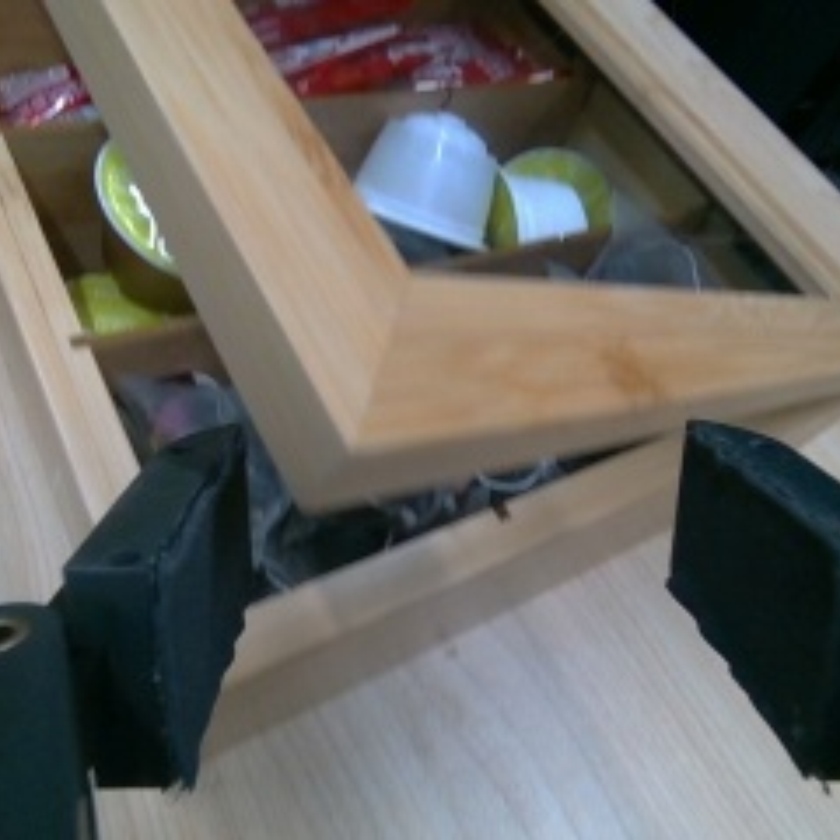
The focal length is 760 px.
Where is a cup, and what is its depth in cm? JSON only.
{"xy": [428, 173], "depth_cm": 22.9}
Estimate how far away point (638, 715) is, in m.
0.231
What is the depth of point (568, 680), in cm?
23.1
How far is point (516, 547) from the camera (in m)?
0.164
